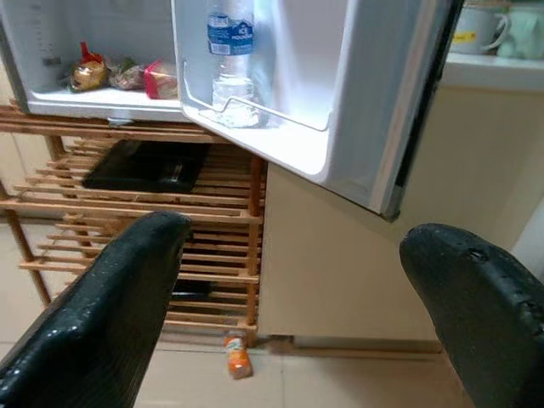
Q: Give the depth of the point at (23, 205) relative to the camera. Answer in a sentence.
A: The point at (23, 205) appears at a camera distance of 76.1 cm.
Q: Which is the far one, the point at (198, 76) or the point at (387, 144)? Answer in a sentence.
A: Measured from the camera, the farther of the point at (198, 76) and the point at (387, 144) is the point at (198, 76).
Q: Tell me the distance between the camera and the point at (201, 49). Tell me briefly.
A: The depth at the point at (201, 49) is 49.9 cm.
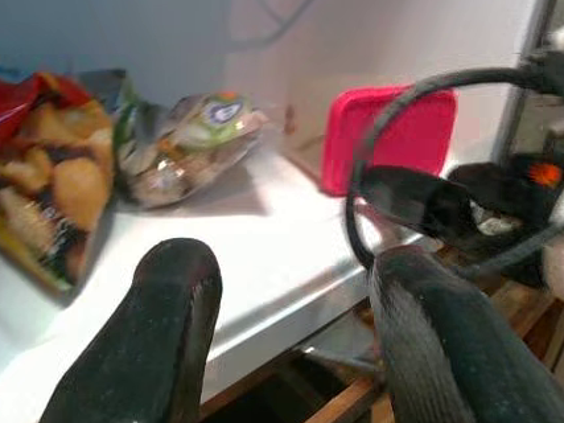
Q: Give the depth of the point at (141, 373) relative to the camera. Answer in a sentence.
A: The point at (141, 373) appears at a camera distance of 6.1 cm.
Q: Which is the far one, the point at (414, 159) or the point at (180, 346)? Answer in a sentence.
A: Measured from the camera, the farther of the point at (414, 159) and the point at (180, 346) is the point at (414, 159).
Q: Tell me the distance between the camera and the point at (452, 31). Tell me briefly.
A: The depth at the point at (452, 31) is 36.6 cm.
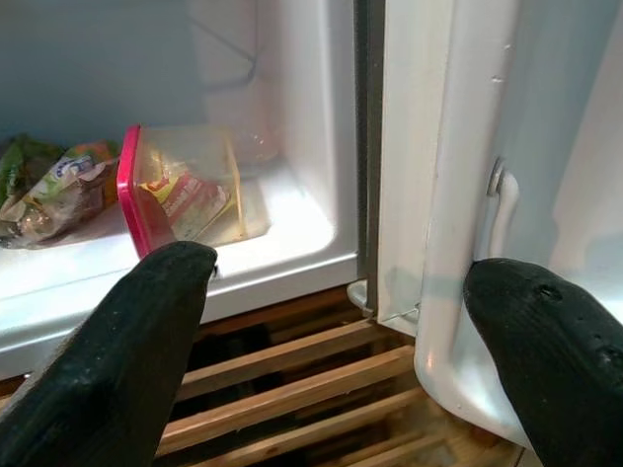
Q: Give the depth of the point at (337, 176) relative to the camera. Answer in a sentence.
A: The point at (337, 176) appears at a camera distance of 22.4 cm.
Q: Which is the far one, the point at (602, 352) or the point at (440, 389)? Answer in a sentence.
A: Measured from the camera, the farther of the point at (602, 352) and the point at (440, 389) is the point at (440, 389).
Q: Tell me the distance between the camera and the point at (465, 146). Tell me briefly.
A: The depth at the point at (465, 146) is 9.2 cm.
